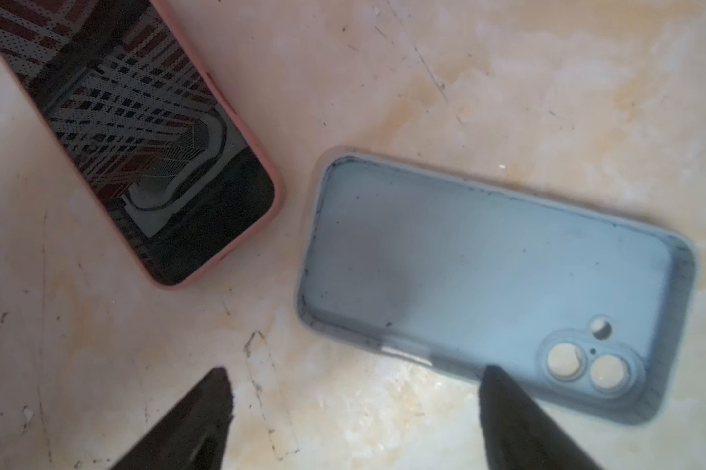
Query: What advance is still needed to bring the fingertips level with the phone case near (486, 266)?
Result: About 2.0 inches along the axis.
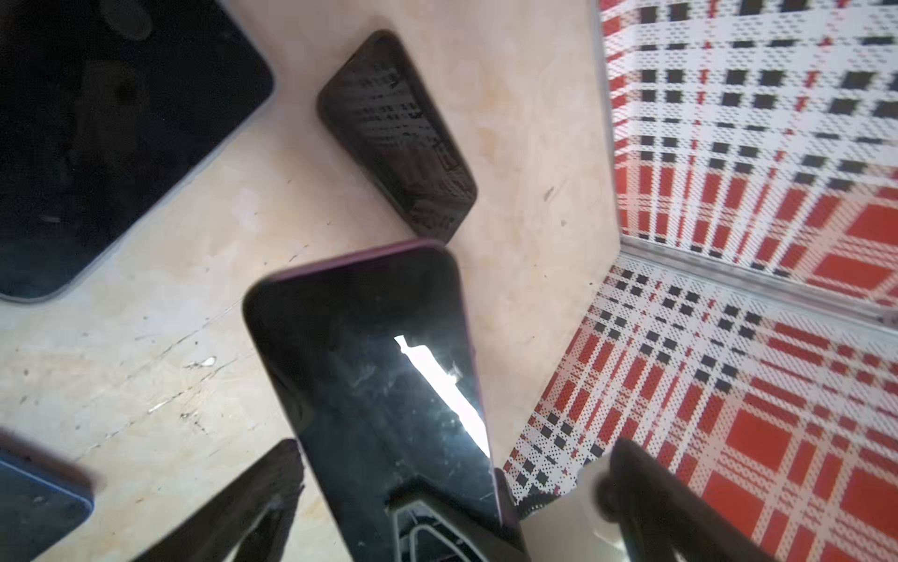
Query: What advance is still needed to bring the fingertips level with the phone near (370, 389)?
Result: About 0.8 inches along the axis.
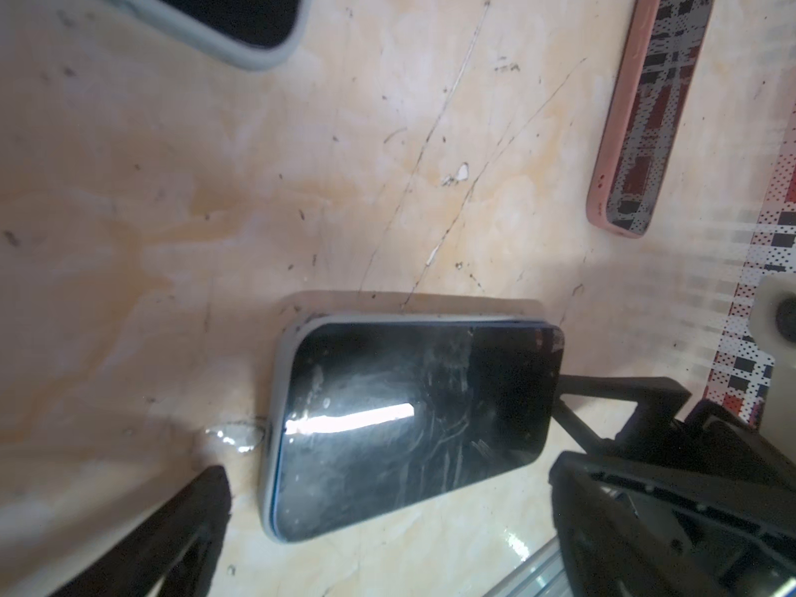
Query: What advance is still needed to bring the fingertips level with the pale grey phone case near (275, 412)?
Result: About 0.6 inches along the axis.
